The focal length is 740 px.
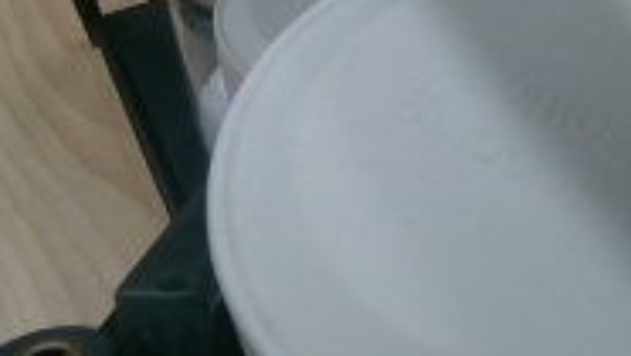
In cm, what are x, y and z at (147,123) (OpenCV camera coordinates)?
(-7.0, -2.4, 33.2)

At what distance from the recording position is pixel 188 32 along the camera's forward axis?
0.263 meters

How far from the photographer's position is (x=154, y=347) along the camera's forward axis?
0.245 feet

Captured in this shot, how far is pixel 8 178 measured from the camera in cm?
33.6

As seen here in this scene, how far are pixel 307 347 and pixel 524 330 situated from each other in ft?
0.055

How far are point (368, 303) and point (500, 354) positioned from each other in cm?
1.1

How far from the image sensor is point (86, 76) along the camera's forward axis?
0.367 meters

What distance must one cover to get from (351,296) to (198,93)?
0.791 feet

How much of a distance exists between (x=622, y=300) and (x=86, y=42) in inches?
14.16

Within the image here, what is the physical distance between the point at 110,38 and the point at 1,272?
11.8 centimetres

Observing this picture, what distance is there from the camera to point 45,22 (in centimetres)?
38.9

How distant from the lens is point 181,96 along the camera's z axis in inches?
13.45

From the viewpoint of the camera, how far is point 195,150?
1.065 ft

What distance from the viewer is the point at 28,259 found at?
0.312 m

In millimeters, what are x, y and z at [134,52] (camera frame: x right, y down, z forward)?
(-83, -59, 359)

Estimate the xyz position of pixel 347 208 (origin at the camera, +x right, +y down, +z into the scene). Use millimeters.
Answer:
(3, 3, 64)

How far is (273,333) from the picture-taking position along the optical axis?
0.059 m
